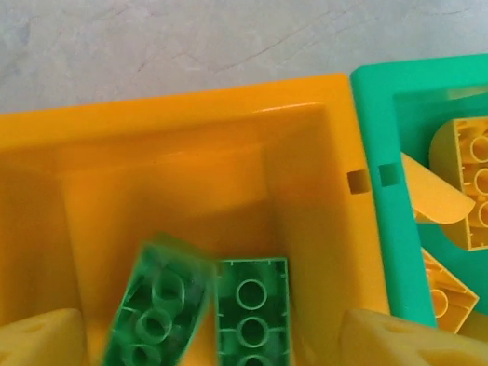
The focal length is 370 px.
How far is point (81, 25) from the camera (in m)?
0.179
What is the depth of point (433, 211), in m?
0.161
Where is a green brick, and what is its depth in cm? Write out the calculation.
Position in the image: (250, 287)
Opposite edges: (218, 336), (290, 333)
Size in the image = sqrt((290 - 218)^2 + (336 - 333)^2) = 72 px
True size ≈ 3.1 cm
Distance = focal length * true size / size in the image = 370 * 3.1 / 72 = 15.9 cm
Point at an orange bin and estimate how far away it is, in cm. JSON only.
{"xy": [253, 170], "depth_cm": 18.1}
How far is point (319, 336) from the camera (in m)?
0.143
